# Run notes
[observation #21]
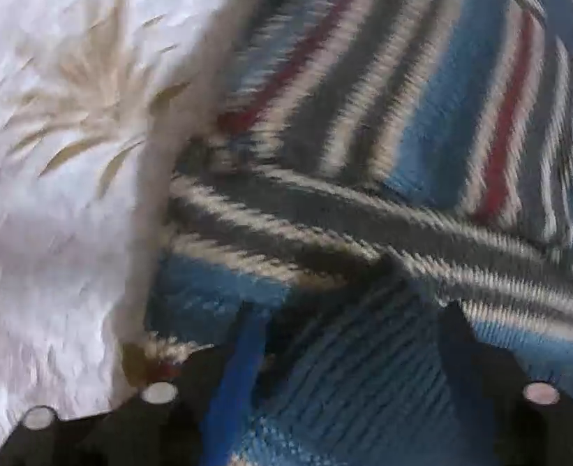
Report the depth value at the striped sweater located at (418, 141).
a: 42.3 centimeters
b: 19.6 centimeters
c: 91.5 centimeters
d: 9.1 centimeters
b: 19.6 centimeters
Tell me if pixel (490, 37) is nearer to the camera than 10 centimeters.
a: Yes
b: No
b: No
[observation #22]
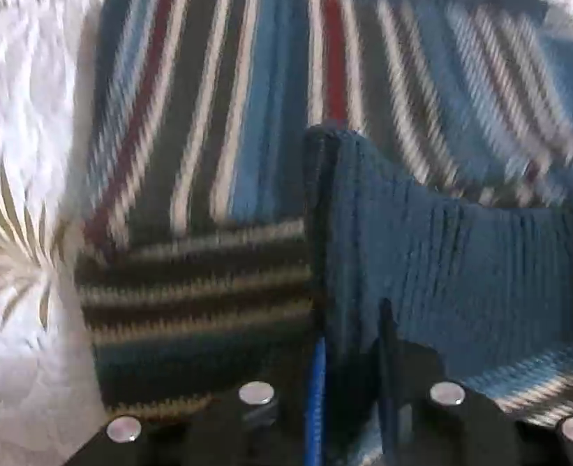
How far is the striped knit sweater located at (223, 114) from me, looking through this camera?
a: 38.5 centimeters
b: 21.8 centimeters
b: 21.8 centimeters
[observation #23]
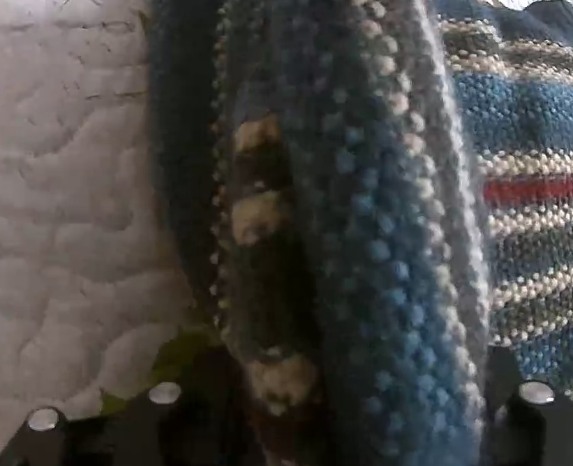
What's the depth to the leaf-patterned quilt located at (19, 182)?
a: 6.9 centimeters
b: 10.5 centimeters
b: 10.5 centimeters
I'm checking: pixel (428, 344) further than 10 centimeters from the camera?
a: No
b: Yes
a: No
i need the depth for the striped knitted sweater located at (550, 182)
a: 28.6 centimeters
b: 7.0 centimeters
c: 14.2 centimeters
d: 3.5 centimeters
c: 14.2 centimeters
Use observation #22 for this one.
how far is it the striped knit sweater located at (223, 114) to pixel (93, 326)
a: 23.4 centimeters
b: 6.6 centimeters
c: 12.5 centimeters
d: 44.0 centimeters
c: 12.5 centimeters
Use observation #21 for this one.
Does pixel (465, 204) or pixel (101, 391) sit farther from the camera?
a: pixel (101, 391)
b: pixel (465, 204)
b: pixel (465, 204)
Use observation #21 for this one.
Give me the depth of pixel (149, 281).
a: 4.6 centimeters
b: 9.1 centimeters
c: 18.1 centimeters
c: 18.1 centimeters
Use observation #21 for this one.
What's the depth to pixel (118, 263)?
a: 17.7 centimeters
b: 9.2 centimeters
a: 17.7 centimeters
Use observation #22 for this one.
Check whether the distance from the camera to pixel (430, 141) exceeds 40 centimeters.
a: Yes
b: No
b: No
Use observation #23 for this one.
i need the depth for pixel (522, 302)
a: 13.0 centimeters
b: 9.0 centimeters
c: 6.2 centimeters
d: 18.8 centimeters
a: 13.0 centimeters
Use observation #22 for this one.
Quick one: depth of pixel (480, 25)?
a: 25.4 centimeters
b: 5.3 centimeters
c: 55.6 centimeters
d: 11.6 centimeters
a: 25.4 centimeters
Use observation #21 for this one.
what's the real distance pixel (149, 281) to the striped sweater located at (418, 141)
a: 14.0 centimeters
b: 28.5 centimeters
a: 14.0 centimeters
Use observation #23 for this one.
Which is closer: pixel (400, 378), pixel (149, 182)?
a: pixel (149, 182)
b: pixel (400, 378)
b: pixel (400, 378)
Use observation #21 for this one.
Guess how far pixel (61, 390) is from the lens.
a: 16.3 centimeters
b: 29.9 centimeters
a: 16.3 centimeters
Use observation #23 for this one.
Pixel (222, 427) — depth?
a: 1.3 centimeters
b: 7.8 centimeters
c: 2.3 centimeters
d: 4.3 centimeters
b: 7.8 centimeters
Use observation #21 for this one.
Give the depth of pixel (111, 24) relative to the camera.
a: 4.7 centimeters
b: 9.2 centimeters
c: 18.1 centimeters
c: 18.1 centimeters
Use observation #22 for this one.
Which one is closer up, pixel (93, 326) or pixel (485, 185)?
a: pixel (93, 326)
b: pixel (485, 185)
a: pixel (93, 326)
